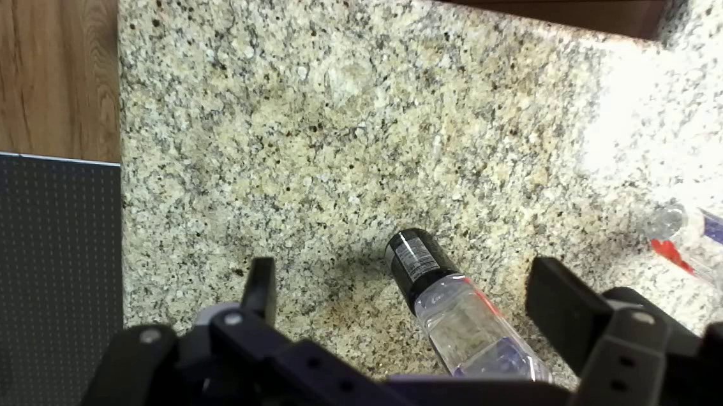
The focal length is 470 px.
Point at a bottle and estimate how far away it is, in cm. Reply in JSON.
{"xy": [483, 351], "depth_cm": 35.7}
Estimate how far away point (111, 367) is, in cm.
9.7
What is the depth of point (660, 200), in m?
0.591
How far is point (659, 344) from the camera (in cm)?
10.6
